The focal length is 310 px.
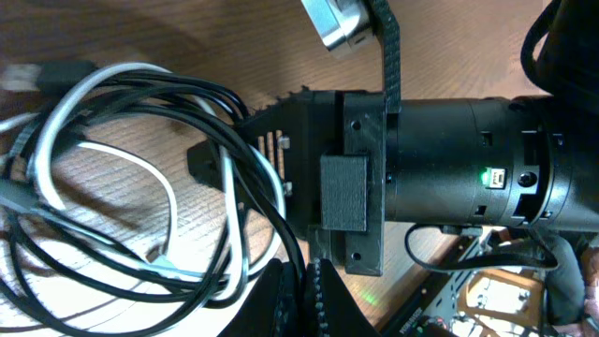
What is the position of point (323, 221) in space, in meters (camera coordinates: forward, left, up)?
(0.109, -0.008, -0.019)

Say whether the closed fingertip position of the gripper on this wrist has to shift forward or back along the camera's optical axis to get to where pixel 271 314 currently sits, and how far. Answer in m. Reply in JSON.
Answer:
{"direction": "back", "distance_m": 0.033}

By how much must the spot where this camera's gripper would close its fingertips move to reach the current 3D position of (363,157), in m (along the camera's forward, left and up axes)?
(0.006, -0.021, 0.037)

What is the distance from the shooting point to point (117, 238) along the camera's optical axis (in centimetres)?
17.9

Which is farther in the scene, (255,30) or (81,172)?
(255,30)

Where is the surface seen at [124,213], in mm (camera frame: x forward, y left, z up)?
(180, 106, -27)

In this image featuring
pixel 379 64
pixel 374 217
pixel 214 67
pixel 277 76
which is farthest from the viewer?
pixel 379 64

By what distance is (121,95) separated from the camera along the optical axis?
0.450 feet

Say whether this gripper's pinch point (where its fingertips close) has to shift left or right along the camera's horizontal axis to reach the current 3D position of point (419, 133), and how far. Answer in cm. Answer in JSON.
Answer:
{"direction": "right", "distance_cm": 4.6}

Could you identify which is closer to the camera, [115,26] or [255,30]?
[115,26]

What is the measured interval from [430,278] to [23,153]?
0.46 m

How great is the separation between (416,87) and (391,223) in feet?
0.53

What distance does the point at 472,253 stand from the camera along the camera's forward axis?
476 mm

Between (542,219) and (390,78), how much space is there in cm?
7.8

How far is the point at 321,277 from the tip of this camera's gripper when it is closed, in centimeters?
1.8

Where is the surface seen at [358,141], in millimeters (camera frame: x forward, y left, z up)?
(102, -19, 9)

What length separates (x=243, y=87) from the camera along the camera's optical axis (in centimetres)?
21.6

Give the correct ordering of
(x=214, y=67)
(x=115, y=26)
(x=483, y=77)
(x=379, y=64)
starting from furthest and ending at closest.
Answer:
1. (x=483, y=77)
2. (x=379, y=64)
3. (x=214, y=67)
4. (x=115, y=26)

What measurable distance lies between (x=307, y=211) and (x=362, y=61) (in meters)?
0.21

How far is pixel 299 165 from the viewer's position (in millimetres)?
125

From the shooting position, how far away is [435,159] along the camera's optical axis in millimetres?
114

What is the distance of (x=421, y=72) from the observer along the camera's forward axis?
1.156ft

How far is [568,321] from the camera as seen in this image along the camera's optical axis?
1.36 metres

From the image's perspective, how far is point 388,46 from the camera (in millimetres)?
114

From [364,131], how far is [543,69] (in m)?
0.07

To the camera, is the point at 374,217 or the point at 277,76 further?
the point at 277,76

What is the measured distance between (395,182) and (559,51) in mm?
66
